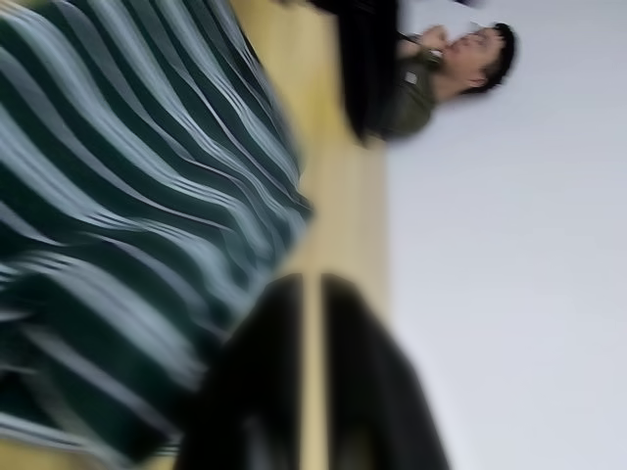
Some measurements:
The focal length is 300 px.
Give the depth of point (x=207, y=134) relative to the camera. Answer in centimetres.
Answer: 21.0 centimetres
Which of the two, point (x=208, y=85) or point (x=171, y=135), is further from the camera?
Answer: point (x=208, y=85)
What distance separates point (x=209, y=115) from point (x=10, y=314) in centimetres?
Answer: 16.4 centimetres
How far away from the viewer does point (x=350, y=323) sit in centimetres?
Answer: 6.8 centimetres
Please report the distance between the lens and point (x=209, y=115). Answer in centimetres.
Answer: 21.2 centimetres
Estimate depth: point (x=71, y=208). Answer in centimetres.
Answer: 13.4 centimetres
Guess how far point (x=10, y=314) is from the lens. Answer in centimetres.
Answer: 10.7 centimetres
